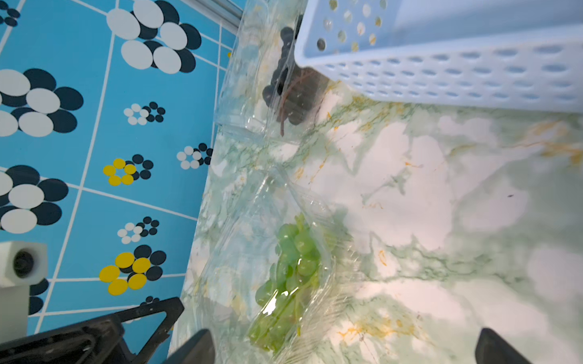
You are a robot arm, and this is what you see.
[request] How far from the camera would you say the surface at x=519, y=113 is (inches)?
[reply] Close to 5.7 inches.
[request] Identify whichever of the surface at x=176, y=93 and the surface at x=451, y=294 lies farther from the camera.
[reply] The surface at x=176, y=93 is the farther one.
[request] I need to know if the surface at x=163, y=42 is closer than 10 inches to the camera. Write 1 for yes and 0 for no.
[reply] 0
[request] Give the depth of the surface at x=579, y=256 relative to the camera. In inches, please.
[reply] I'd estimate 4.3 inches.
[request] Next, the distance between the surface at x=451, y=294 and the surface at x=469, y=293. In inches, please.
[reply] Somewhere around 0.4 inches.
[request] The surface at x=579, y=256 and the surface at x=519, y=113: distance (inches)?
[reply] Best guess: 3.2 inches.
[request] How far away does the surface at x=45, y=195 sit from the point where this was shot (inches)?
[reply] The surface at x=45, y=195 sits about 20.0 inches away.
